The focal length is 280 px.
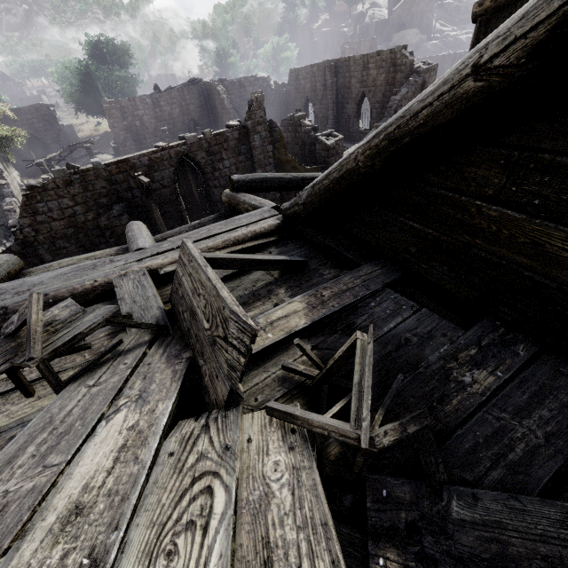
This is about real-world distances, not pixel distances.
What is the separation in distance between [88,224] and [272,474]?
15748 millimetres

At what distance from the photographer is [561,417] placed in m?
1.59

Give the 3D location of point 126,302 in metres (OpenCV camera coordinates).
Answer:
(-1.71, 0.20, 3.08)

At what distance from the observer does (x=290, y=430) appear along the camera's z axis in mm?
1440

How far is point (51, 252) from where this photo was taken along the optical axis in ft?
43.0

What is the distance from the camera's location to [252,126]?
1556cm

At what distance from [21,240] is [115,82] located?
37.1 metres

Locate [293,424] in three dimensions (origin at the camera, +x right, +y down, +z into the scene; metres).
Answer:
(0.05, 0.71, 1.43)

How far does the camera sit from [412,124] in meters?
1.98

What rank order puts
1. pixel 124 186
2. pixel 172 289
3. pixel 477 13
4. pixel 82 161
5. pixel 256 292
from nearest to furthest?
pixel 172 289 → pixel 256 292 → pixel 477 13 → pixel 124 186 → pixel 82 161

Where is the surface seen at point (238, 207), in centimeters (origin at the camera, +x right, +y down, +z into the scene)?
(-95, -160, 591)

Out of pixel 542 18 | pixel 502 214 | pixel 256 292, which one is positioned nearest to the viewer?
pixel 542 18

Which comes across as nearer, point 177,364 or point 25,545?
point 25,545

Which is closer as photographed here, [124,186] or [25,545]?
[25,545]

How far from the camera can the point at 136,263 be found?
11.8 ft

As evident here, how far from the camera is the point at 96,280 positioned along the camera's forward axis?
3.39m

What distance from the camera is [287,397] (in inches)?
77.6

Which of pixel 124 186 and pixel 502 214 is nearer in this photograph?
pixel 502 214

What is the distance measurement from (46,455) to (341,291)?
7.50 ft

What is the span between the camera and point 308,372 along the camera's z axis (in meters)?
1.99

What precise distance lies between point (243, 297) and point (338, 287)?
1.09 meters

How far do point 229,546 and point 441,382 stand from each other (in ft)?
5.11

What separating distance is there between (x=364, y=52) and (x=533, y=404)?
2566 inches
